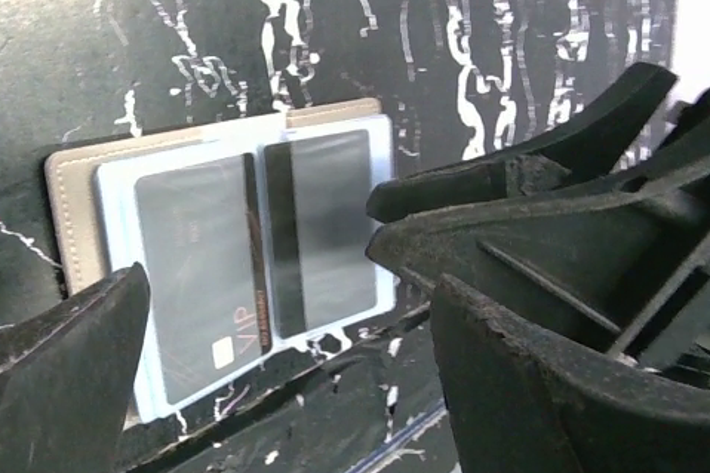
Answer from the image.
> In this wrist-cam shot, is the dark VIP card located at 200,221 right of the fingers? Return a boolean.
false
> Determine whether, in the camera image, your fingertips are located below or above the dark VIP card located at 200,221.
below
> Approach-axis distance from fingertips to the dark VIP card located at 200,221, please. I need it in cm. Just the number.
5.2
